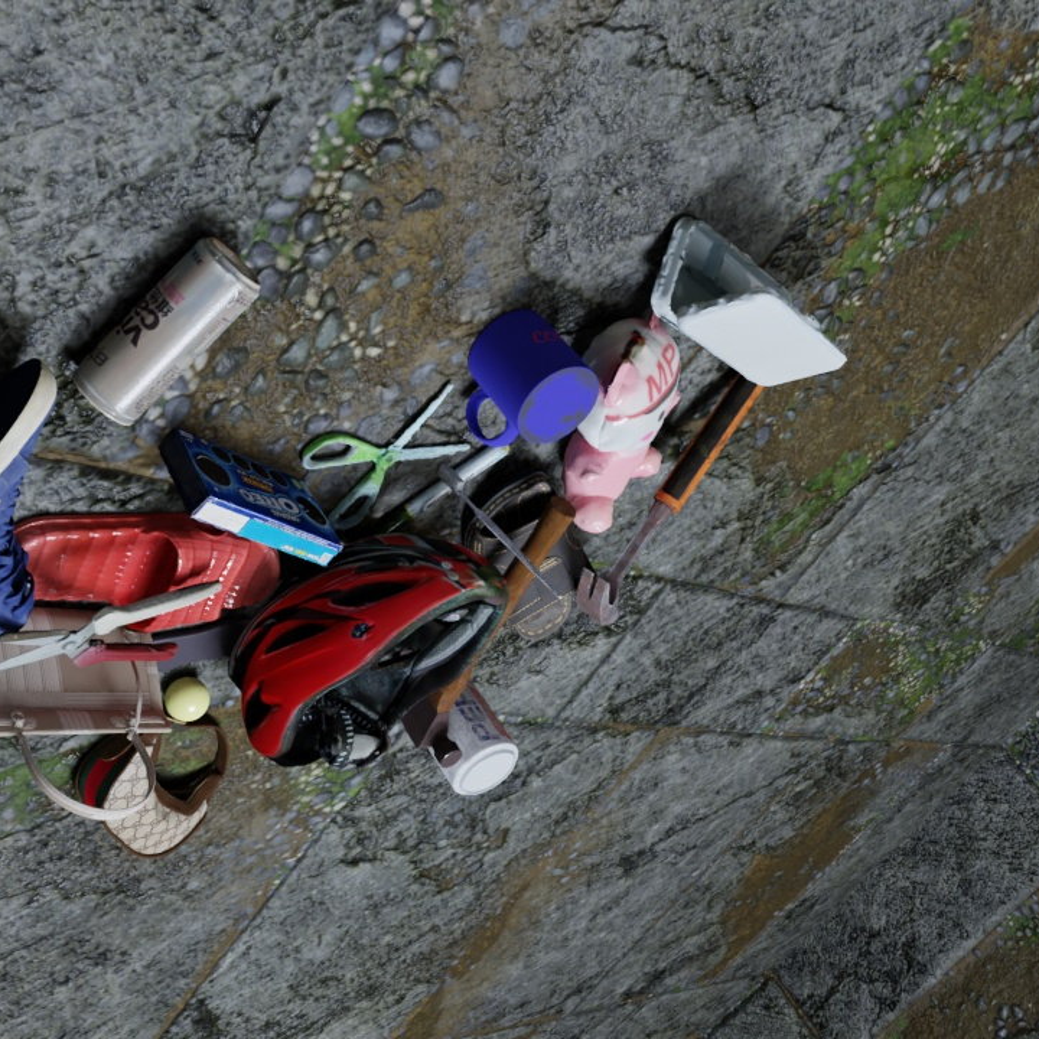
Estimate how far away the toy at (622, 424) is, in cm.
121.0
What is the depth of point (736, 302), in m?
1.125
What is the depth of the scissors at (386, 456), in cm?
115.0
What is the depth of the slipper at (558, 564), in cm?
132.7
